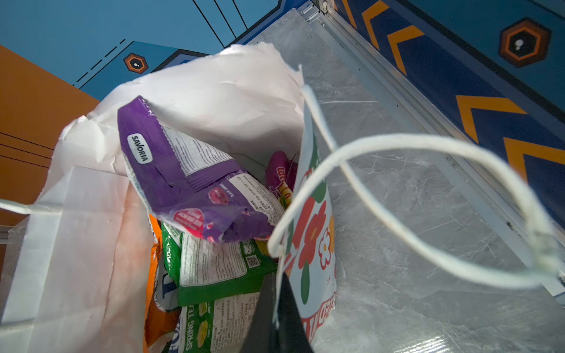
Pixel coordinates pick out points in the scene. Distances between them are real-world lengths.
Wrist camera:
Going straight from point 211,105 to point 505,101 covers 0.35 m.
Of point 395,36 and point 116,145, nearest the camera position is point 116,145.
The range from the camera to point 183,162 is 0.14 m.
